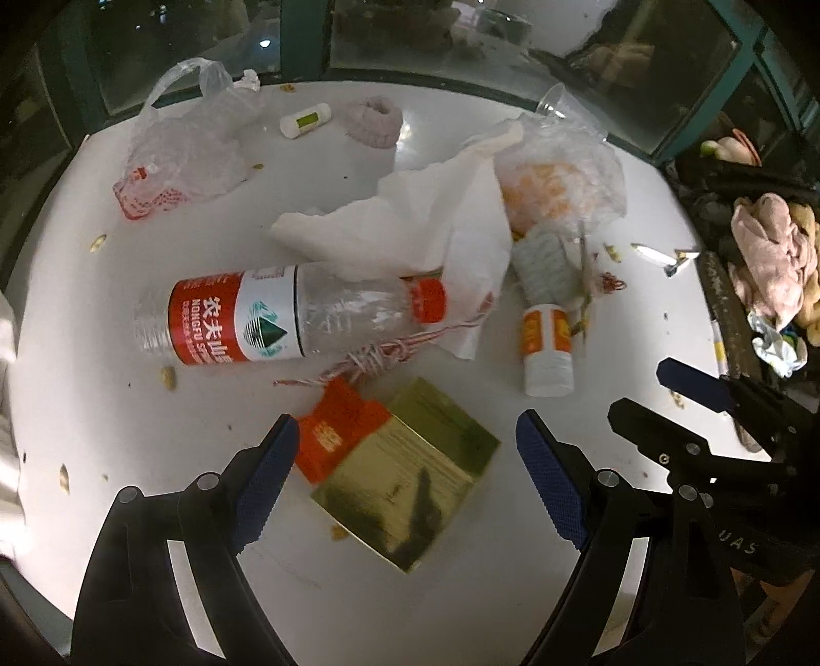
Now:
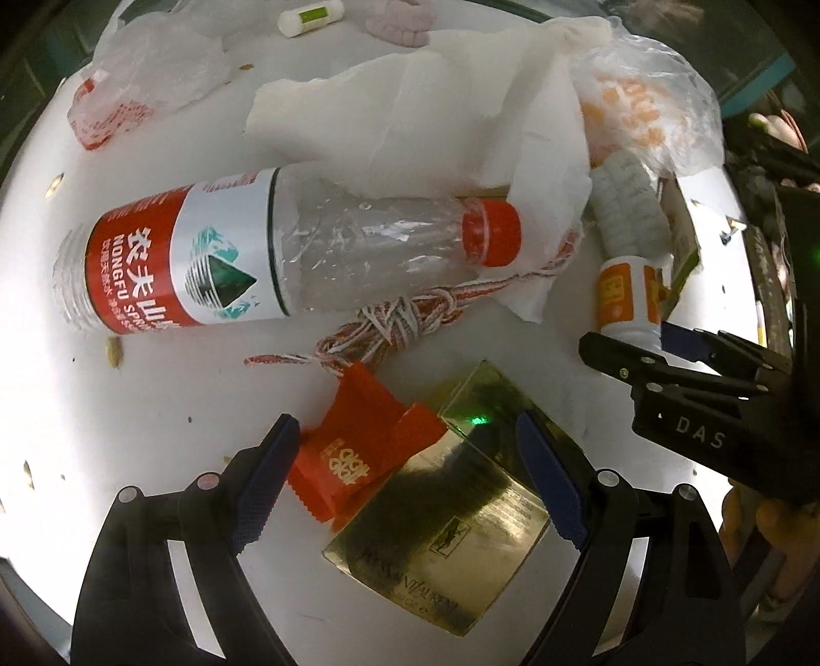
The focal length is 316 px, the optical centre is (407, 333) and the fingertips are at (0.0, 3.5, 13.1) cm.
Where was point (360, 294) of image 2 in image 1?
[346, 342]
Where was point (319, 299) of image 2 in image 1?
[321, 345]
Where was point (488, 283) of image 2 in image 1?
[428, 334]
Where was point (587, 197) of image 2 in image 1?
[505, 267]
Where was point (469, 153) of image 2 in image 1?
[414, 251]
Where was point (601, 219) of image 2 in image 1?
[523, 279]
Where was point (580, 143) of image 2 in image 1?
[502, 225]
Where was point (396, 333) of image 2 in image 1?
[369, 367]
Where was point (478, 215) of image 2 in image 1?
[417, 291]
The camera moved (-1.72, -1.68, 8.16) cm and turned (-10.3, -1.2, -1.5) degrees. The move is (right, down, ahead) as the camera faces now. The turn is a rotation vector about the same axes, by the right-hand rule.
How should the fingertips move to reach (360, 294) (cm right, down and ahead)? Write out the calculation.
Same point in image 1: (346, 342)
Lens distortion: small
Corrected for the turn = (346, 342) rotated by (10.3, 1.2, 1.5) degrees = (353, 283)
Shift in y = 283 − 294 = -11 px
Pixels from centre = 283 − 333 = -50 px
Depth = (focal length × move down − pixels from centre × move ahead) ÷ shift = (316 × (-1.68) − (-50) × 8.16) ÷ (-11) = (-530.88 − (-408)) ÷ (-11) = -122.88 ÷ (-11) = 11.2 cm
Right of the camera = (x − centre x) × depth ÷ focal length = (360 − 407) × 11.2 ÷ 316 = -1.7 cm
Down from the camera = (y − centre y) × depth ÷ focal length = (294 − 333) × 11.2 ÷ 316 = -1.4 cm
From the fingertips = (right, down, depth) − fingertips = (-1.7, -1.4, 11.2) − (0.0, 3.5, 13.1) = (-1.7, -4.9, -1.9) cm
Would closing now pinch that exact spot? no
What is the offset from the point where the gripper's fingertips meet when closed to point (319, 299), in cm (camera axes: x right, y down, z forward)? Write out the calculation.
Same point in image 1: (321, 345)
Lens distortion: too large to triangulate
Depth by eye ≈ 11.1 cm
Right of the camera = (x − centre x) × depth ÷ focal length = (319 − 407) × 11.1 ÷ 316 = -3.1 cm
Down from the camera = (y − centre y) × depth ÷ focal length = (299 − 333) × 11.1 ÷ 316 = -1.2 cm
From the fingertips = (right, down, depth) − fingertips = (-3.1, -1.2, 11.1) − (0.0, 3.5, 13.1) = (-3.1, -4.7, -2.0) cm
Would closing now pinch that exact spot? no
